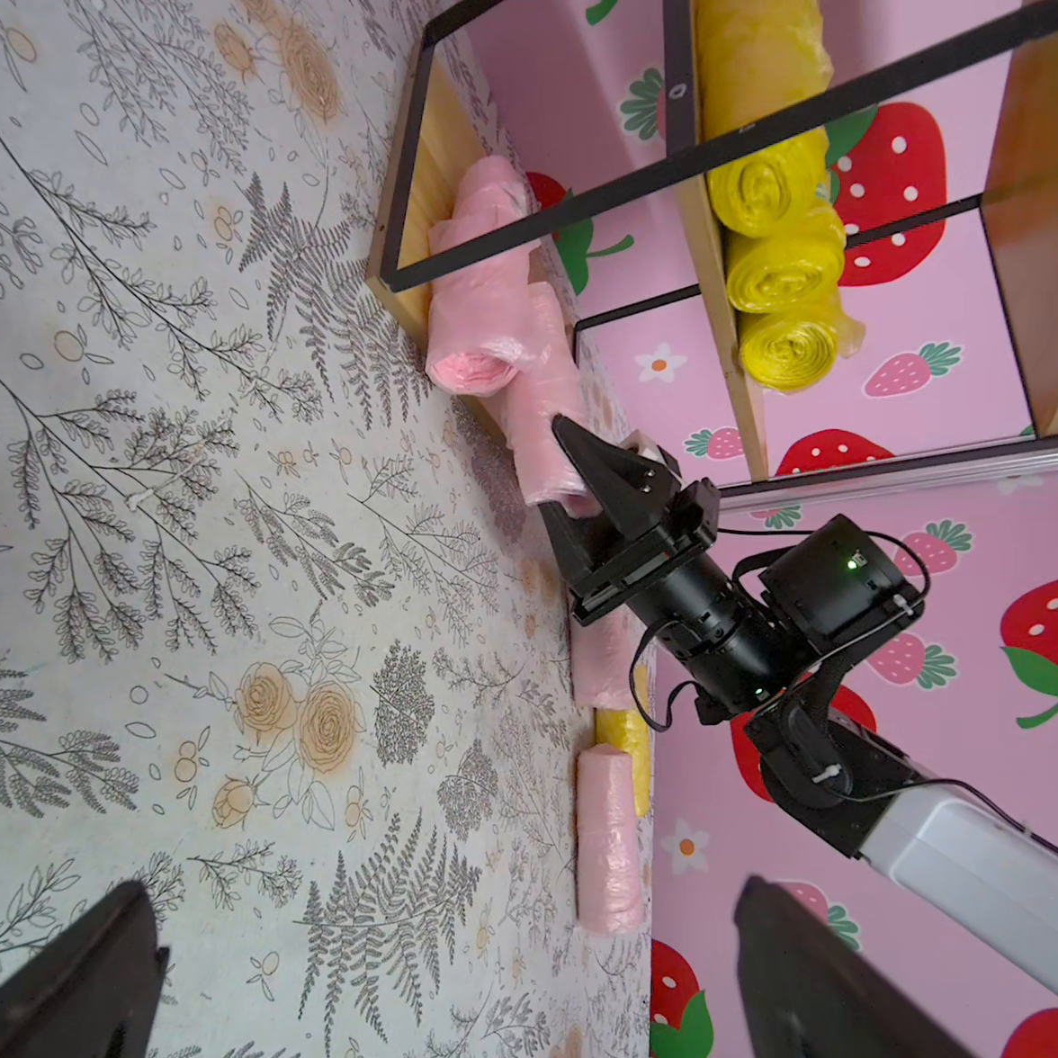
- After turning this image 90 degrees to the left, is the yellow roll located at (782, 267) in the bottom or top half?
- Top
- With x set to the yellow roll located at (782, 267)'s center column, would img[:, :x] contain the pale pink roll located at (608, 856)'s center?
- Yes
